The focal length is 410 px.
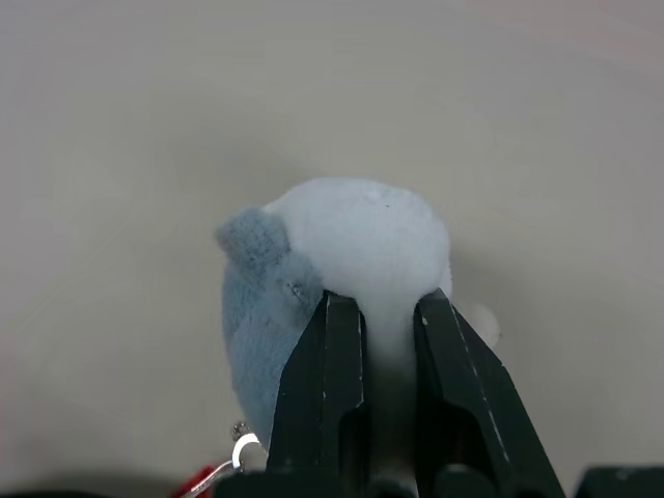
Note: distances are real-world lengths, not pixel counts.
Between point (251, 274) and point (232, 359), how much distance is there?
2.1cm

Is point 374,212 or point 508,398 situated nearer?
point 508,398

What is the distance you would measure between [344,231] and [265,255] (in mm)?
21

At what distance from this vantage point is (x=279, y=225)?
9.6cm

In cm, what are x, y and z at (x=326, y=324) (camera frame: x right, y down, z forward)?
(0.0, 1.4, 7.3)

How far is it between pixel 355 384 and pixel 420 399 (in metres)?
0.016

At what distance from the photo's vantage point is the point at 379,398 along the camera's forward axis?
0.244ft

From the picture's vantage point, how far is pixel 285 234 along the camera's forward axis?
94mm

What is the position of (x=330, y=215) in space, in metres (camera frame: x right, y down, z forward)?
(0.001, -0.007, 0.088)

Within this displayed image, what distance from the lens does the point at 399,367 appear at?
7.5cm

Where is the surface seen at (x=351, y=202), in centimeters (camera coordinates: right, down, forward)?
(0.5, -1.0, 8.9)

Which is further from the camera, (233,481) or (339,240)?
(339,240)

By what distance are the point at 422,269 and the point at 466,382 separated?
0.081 feet

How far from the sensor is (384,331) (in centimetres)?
7.6

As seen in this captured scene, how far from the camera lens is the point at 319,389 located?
6.2 cm

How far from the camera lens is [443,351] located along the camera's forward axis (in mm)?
67

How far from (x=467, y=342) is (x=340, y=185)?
0.044 metres

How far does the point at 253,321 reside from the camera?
0.309 feet

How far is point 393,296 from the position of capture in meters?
0.078
